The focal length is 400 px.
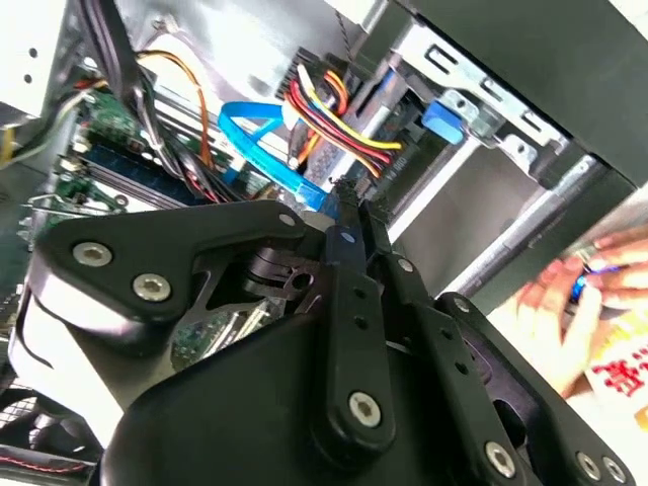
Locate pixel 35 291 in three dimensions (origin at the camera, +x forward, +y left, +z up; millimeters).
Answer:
(67, 48, -8)

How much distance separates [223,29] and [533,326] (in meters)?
0.399

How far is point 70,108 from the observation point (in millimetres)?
283

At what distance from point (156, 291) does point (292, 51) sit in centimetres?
26.2

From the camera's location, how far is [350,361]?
7.1 cm

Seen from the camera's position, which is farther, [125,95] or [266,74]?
[266,74]

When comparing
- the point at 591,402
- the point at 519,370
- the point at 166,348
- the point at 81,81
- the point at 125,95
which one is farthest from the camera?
the point at 591,402

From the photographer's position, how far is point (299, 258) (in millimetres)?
111

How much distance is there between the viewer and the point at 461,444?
2.61 inches

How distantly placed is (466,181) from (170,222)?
22.0 cm

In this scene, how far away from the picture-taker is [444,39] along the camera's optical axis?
0.438 feet

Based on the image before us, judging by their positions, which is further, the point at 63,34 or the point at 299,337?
the point at 63,34

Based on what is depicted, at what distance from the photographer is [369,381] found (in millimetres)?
69

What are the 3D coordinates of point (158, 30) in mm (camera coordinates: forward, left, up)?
(270, 111, 143)

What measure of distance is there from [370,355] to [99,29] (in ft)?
0.566

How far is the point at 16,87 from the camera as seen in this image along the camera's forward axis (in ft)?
0.470

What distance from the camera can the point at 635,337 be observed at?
55.8 centimetres

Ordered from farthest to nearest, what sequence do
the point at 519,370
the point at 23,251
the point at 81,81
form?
1. the point at 23,251
2. the point at 81,81
3. the point at 519,370

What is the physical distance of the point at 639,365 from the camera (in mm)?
548

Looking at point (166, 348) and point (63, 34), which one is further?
point (63, 34)

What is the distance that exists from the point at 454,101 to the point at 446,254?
4.51 inches

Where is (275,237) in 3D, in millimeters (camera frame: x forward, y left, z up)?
(103, 12, 1)

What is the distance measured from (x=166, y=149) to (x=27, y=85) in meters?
0.104
